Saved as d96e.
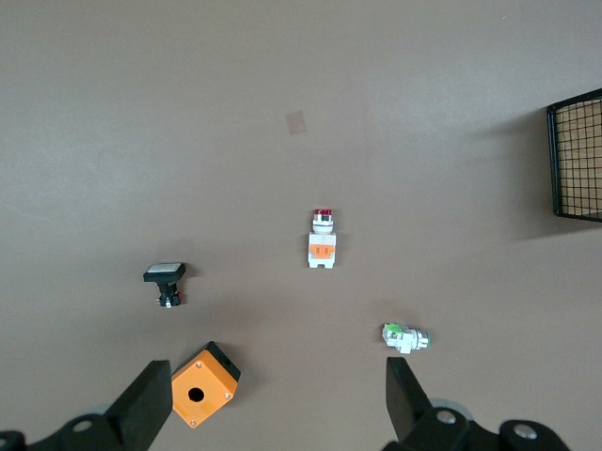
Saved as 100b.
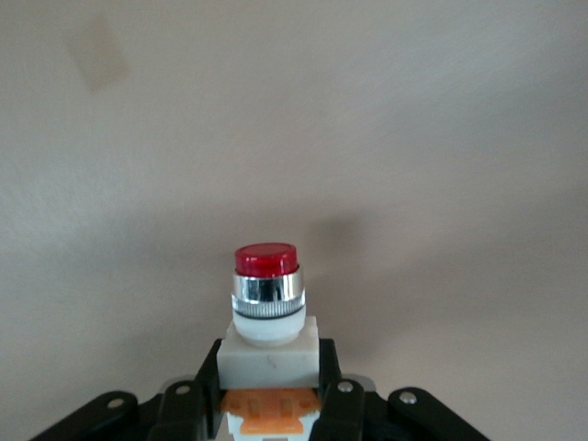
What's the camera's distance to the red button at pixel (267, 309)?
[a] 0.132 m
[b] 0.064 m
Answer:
[a]
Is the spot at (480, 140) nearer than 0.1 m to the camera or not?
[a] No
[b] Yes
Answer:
[a]
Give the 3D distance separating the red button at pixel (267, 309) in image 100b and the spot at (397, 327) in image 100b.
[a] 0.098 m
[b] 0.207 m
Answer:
[a]
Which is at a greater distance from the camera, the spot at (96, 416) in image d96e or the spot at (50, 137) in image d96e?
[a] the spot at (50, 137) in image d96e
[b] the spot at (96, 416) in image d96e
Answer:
[a]
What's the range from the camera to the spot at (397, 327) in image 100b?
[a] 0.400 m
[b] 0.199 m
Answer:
[b]
